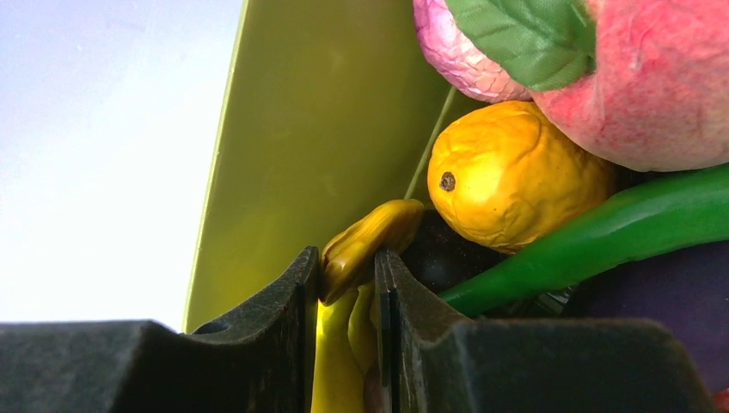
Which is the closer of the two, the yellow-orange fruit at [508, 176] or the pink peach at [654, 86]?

the pink peach

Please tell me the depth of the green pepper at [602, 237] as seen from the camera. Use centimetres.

approx. 9.6 centimetres

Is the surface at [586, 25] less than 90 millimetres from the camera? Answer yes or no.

yes

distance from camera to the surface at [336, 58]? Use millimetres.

approx. 141 millimetres

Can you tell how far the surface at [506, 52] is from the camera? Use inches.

approx. 3.2 inches

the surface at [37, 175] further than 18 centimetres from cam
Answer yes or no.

yes

